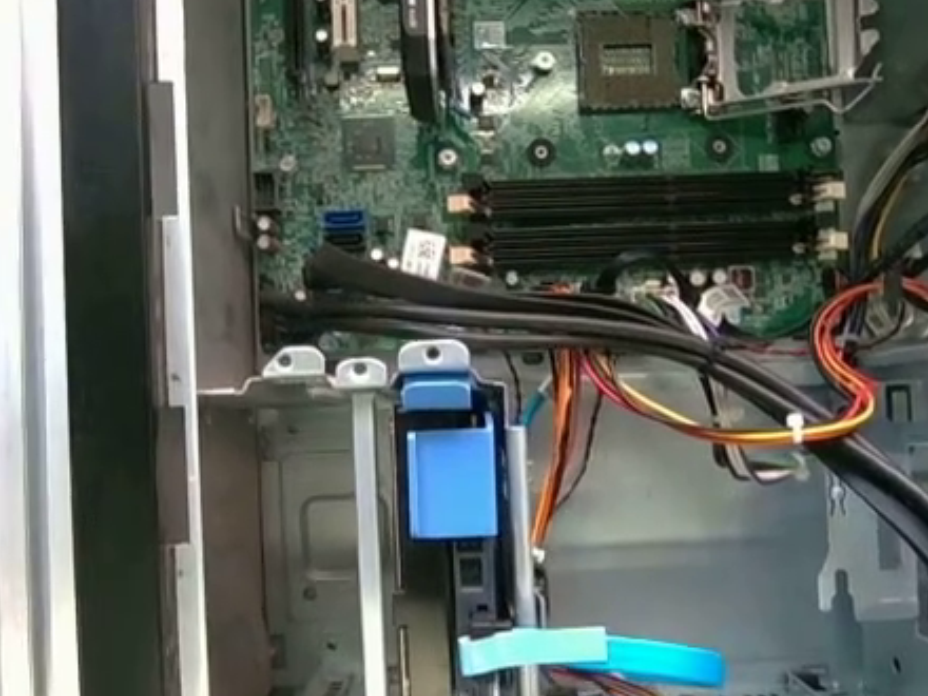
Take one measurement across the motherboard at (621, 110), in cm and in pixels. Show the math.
True span ≈ 24.4 cm
Edges: (252, 110), (834, 110)
Apparent span = 834 - 252 = 582 px
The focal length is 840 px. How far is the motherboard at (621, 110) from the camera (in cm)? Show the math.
Distance = focal length × true span / apparent span = 840 × 24.4 / 582 = 35.2 cm
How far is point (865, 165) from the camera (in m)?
0.361
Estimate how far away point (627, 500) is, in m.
0.365
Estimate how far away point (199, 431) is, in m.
0.198
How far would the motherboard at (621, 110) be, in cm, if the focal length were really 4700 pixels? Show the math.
Distance = focal length × true span / apparent span = 4700 × 24.4 / 582 = 197.0 cm
